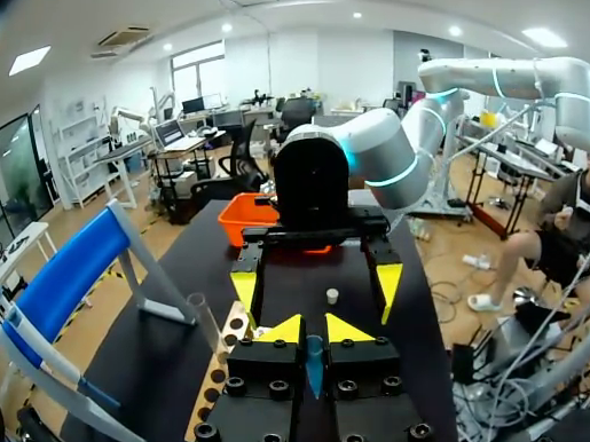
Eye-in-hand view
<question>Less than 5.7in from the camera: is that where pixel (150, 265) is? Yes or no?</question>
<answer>no</answer>
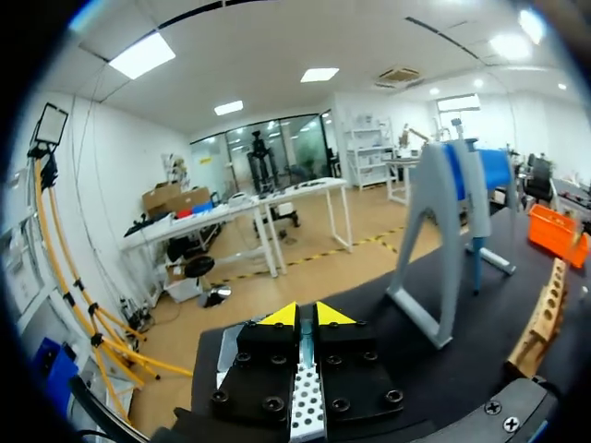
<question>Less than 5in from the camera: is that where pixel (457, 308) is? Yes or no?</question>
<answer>no</answer>
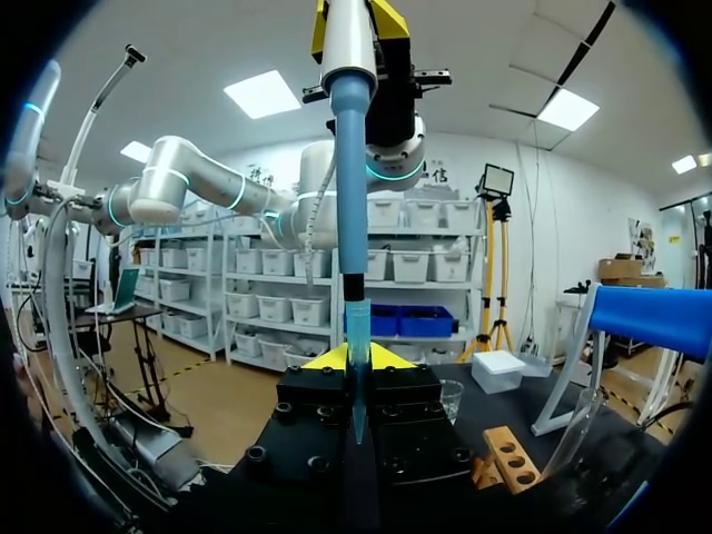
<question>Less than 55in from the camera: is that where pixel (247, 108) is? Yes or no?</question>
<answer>no</answer>
